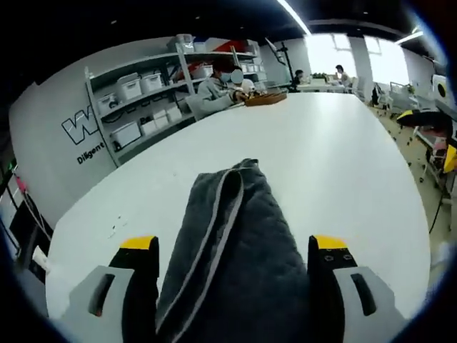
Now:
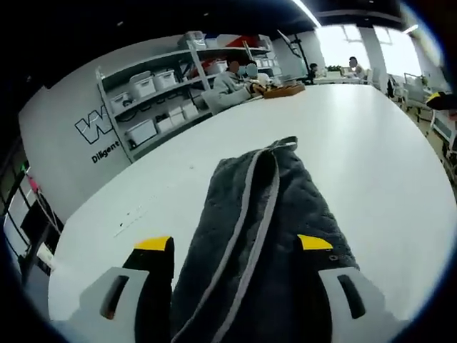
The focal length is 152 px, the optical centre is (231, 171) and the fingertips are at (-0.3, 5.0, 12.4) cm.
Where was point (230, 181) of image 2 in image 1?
[205, 194]
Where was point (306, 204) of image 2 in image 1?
[264, 212]
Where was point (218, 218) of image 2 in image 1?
[197, 220]
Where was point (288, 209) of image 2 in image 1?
[249, 215]
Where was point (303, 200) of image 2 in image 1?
[262, 208]
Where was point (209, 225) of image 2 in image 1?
[190, 226]
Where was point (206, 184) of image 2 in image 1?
[188, 192]
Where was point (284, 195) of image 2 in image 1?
[247, 204]
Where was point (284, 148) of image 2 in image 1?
[249, 168]
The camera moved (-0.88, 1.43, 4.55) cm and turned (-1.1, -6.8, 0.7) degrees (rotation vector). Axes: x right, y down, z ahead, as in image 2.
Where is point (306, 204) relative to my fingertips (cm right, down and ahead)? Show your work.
Match in image 1: (264, 212)
Lens distortion: too large to triangulate
Depth by eye ≈ 13.2 cm
Right of the camera ≈ 7.3 cm
Down from the camera ≈ 3.2 cm
From the fingertips = (right, down, depth) - fingertips = (7.3, 3.2, 13.2) - (-0.3, 5.0, 12.4) = (7.6, -1.8, 0.8) cm
Between the fingers? no
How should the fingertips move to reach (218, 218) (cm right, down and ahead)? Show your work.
Match in image 1: (197, 220)
Lens distortion: small
Corrected for the turn = (197, 220) rotated by (1.1, 6.8, -0.7) degrees = (216, 216)
Parallax in x = 216 - 218 = -2 px, too small to triangulate
Depth by eye ≈ 13.4 cm
Right of the camera = (x - centre x) * depth / focal length = (218 - 231) * 13.4 / 152 = -1.1 cm
Down from the camera = (y - centre y) * depth / focal length = (218 - 171) * 13.4 / 152 = 4.1 cm
From the fingertips = (right, down, depth) - fingertips = (-1.1, 4.1, 13.4) - (-0.3, 5.0, 12.4) = (-0.8, -0.9, 1.0) cm
Between the fingers? maybe
